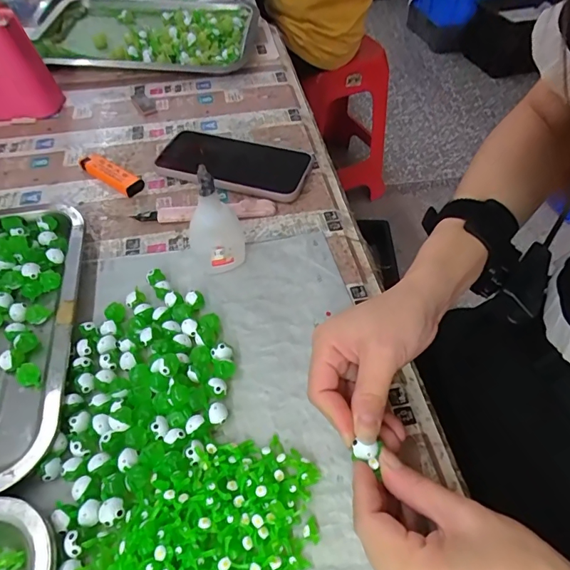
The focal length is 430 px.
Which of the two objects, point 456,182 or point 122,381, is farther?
point 456,182

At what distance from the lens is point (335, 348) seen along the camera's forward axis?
26.7cm

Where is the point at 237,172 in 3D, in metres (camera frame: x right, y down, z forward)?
(-0.049, -0.116, 0.450)

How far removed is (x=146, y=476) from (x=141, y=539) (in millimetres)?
38

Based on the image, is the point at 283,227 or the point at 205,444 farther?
the point at 283,227

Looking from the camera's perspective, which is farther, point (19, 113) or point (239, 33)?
point (239, 33)

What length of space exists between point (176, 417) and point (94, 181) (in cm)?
30.5

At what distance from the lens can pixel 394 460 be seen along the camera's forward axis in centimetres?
24.3

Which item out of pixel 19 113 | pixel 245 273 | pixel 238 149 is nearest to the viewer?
pixel 245 273

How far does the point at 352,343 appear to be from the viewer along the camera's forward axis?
26.8cm

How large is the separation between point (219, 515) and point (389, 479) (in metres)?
0.098

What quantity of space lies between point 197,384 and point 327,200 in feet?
0.771

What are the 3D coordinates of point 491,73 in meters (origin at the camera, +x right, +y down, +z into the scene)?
(1.152, -1.179, 2.417)

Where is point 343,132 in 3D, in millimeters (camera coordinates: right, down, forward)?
(244, -630, 1800)

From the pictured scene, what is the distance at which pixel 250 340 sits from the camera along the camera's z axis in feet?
1.110

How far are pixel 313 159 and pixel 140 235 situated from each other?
20.5cm

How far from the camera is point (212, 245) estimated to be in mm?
357

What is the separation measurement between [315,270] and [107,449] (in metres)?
0.210

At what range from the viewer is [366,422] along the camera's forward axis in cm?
25.2

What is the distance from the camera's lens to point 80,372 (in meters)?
0.315

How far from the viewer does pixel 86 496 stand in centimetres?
26.1

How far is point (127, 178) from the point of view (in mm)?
455

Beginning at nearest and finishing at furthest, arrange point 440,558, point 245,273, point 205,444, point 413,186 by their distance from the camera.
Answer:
point 440,558 < point 205,444 < point 245,273 < point 413,186
